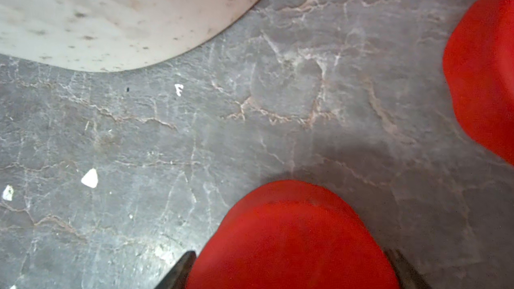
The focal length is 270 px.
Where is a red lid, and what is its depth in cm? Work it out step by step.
Position in the image: (293, 288)
Endpoints: (191, 271), (393, 271)
Apparent span = 393 − 191 = 202 px
Actual span ≈ 5.6 cm
Distance = focal length × actual span / apparent span = 270 × 5.6 / 202 = 7.5 cm
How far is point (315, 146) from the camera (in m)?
0.12
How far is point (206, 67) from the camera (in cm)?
12.7
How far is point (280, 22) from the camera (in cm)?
12.4
